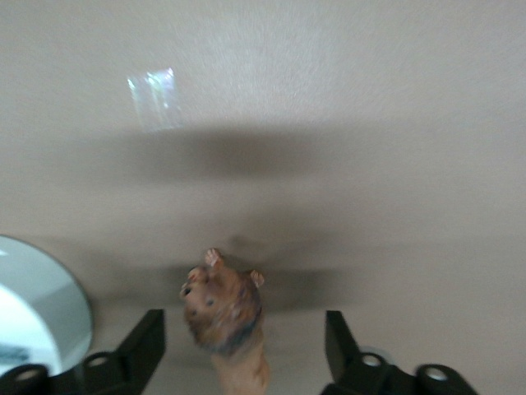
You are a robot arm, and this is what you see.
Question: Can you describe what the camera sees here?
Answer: A small brown animal figure, which looks like a lion, lies on a plain pale surface between two black gripper fingers. A pale bluish-white rounded object is partly visible at the left edge, and a small shiny, clear piece that looks like plastic is near the top. Soft shadows fall across the surface.

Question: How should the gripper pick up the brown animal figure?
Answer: Close the fingers gently around its body from both sides, avoiding the small raised parts on its head.

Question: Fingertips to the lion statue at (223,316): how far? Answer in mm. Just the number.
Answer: 39

